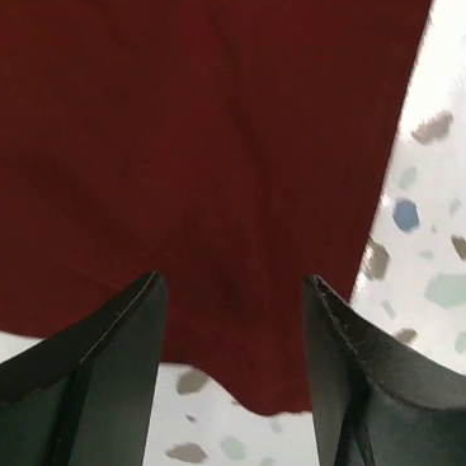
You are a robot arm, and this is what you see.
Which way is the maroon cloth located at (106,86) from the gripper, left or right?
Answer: Left
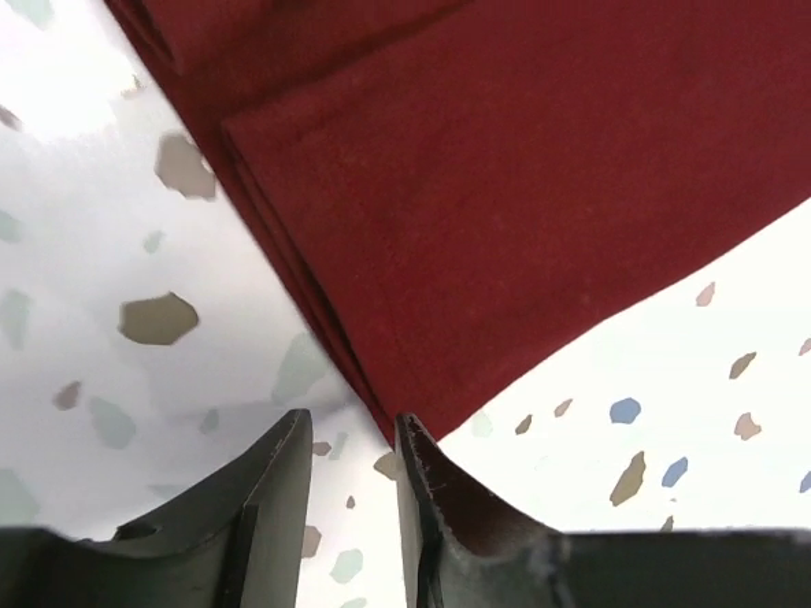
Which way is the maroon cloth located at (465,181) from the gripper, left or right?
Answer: Right
